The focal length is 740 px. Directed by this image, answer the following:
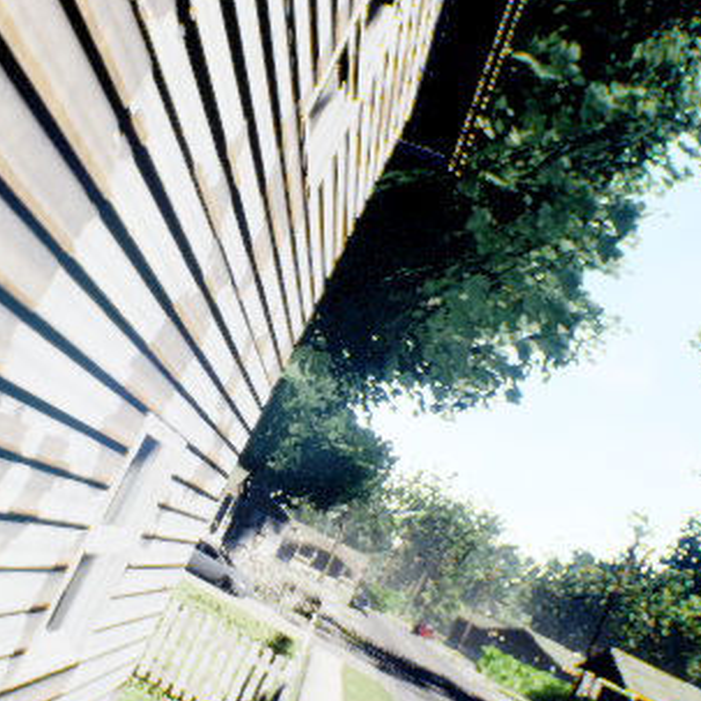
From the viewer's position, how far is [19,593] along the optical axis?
10.3ft

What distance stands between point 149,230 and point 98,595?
2.68m

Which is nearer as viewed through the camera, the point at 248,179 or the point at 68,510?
the point at 68,510

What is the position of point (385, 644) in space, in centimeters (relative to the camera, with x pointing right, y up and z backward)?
(205, -1950, -4826)

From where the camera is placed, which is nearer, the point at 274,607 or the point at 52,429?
the point at 52,429

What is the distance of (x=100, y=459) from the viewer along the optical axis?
11.3 feet

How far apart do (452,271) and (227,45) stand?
12.4 metres

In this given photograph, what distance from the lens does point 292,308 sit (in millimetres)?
6430

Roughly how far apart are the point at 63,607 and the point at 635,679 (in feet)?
178

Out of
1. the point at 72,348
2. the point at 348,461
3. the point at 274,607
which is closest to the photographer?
the point at 72,348

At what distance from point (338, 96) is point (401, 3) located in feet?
2.44

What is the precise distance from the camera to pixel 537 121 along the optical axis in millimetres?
13851

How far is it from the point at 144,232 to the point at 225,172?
0.75m

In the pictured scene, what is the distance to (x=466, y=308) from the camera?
623 inches

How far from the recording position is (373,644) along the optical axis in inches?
1714

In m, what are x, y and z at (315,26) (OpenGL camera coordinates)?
(-0.22, 1.65, -3.99)

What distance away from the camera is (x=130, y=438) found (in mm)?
3758

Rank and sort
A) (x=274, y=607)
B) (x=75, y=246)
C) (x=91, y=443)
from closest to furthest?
(x=75, y=246)
(x=91, y=443)
(x=274, y=607)

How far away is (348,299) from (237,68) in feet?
43.2

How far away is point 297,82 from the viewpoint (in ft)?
13.3

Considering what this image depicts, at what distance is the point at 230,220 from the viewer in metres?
3.91

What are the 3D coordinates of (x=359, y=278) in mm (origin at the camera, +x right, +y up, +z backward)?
(75, 1517, -16769)

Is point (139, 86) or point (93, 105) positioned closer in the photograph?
point (93, 105)
